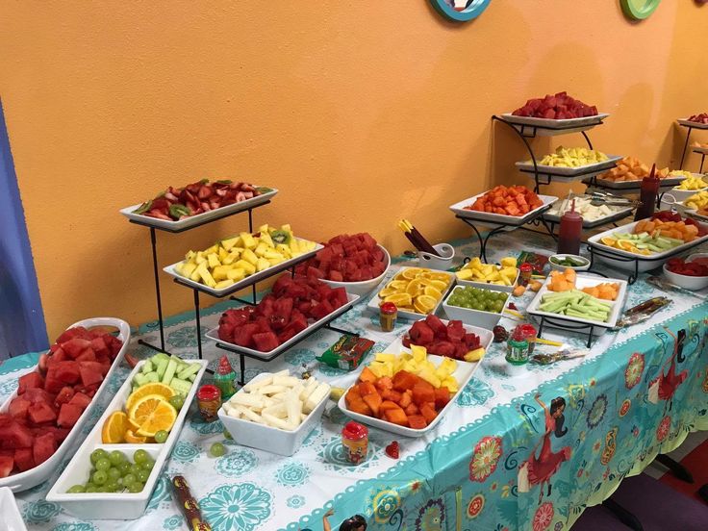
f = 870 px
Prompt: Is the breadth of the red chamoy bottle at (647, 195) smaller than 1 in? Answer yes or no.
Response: no

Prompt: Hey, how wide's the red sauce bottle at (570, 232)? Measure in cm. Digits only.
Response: 6.9

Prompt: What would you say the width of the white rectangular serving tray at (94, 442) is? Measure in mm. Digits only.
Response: 148

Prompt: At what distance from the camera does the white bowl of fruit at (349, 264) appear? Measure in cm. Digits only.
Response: 216.7

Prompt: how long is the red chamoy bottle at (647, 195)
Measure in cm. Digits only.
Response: 18.0

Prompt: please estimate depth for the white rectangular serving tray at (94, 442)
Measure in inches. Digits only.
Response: 63.3

